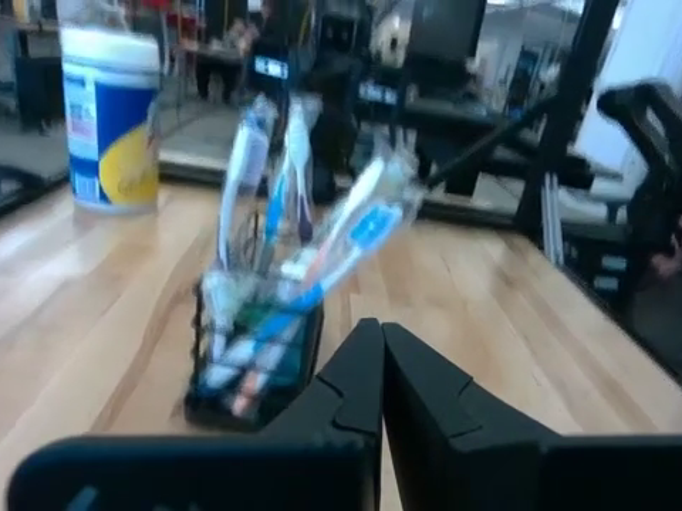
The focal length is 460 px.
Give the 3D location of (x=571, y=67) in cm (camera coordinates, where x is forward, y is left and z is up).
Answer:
(72.9, -36.6, 29.8)

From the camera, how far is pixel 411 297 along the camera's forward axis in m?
0.541

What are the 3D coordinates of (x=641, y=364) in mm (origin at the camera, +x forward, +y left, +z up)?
(483, -318, -115)

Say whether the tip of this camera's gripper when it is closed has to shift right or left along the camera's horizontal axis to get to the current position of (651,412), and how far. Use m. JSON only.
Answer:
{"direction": "right", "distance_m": 0.268}

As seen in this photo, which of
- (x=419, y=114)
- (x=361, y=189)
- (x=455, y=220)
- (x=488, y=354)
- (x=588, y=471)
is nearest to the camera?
(x=588, y=471)

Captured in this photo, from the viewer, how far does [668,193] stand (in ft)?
2.650

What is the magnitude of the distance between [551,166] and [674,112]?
20.1cm

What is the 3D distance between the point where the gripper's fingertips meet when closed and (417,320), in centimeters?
39.4

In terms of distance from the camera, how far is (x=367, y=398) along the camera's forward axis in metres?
0.069

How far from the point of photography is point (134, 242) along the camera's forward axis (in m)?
0.557

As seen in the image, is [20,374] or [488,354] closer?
[20,374]

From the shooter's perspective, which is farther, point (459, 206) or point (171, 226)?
point (459, 206)

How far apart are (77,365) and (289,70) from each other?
0.357 m

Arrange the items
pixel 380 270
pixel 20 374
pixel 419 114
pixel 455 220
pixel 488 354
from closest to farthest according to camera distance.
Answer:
1. pixel 20 374
2. pixel 488 354
3. pixel 380 270
4. pixel 455 220
5. pixel 419 114

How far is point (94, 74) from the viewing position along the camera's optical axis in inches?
21.72

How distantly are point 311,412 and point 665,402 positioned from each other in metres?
0.488

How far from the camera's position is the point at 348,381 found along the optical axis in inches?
2.91

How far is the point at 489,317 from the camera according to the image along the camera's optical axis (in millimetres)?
526

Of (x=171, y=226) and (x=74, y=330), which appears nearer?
(x=74, y=330)

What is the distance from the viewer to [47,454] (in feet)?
0.113

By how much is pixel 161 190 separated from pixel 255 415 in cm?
51.8

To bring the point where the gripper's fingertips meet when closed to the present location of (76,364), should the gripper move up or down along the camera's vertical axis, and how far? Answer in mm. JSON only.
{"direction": "down", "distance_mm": 64}

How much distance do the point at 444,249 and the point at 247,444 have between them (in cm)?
68.5

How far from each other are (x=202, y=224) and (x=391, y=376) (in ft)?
1.952

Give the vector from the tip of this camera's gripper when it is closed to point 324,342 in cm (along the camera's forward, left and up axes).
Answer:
(32.0, 2.5, -6.1)

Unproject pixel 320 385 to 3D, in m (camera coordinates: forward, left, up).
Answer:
(0.073, 0.003, -0.021)

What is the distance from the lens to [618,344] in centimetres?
51.5
